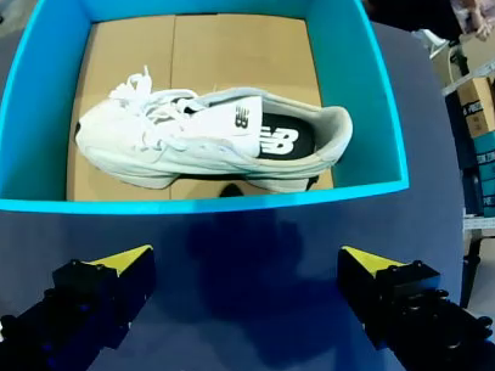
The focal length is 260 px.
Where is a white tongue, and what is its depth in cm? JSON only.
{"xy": [232, 121], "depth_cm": 21.0}
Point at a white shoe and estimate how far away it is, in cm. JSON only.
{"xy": [148, 138], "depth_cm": 21.2}
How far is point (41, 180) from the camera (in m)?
0.215
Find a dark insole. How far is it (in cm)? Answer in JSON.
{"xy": [286, 135], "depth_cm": 28.3}
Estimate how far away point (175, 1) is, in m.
0.314
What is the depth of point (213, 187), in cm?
30.5
